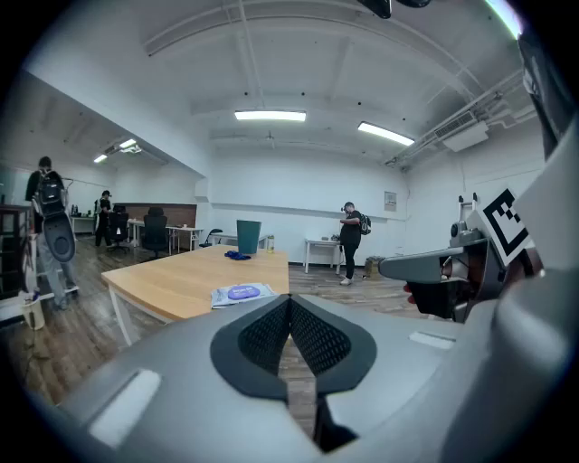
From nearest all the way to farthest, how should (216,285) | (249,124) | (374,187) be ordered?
1. (216,285)
2. (249,124)
3. (374,187)

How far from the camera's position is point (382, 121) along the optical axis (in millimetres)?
2015

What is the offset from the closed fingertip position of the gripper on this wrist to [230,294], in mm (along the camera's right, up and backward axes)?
(-199, -163, -287)

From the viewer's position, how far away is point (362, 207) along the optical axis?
3317 mm

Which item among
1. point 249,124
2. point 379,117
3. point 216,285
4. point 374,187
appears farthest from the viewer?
point 374,187

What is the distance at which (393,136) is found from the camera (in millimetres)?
1826

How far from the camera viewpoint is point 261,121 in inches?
100.98

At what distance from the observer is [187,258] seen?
75.5 centimetres

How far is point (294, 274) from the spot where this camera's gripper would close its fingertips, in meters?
2.746

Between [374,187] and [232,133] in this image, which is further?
[374,187]

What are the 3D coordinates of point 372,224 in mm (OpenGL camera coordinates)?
(2236, 85, -3327)

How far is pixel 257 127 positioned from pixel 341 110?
190.1 centimetres

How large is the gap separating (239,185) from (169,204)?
2.374 metres

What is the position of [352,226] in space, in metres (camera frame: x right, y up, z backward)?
(1.230, 0.026, -2.503)

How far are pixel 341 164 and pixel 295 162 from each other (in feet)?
4.047

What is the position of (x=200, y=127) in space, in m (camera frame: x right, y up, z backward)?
(-2.048, 2.317, -2.397)

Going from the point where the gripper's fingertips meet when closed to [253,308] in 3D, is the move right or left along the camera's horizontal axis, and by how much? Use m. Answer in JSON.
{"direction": "left", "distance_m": 0.031}

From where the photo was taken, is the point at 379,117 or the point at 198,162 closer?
the point at 379,117

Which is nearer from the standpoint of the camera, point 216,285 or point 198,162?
point 216,285

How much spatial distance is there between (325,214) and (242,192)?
7.116 feet

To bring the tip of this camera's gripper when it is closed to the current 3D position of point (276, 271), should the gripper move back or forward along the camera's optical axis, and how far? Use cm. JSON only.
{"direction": "forward", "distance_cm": 64.4}

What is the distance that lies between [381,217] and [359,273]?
1.655 meters

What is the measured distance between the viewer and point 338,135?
2.796 m

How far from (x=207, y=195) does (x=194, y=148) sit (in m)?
1.206

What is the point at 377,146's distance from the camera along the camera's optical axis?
2891 mm

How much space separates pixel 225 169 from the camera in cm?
329.9

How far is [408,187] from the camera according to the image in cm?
327.0
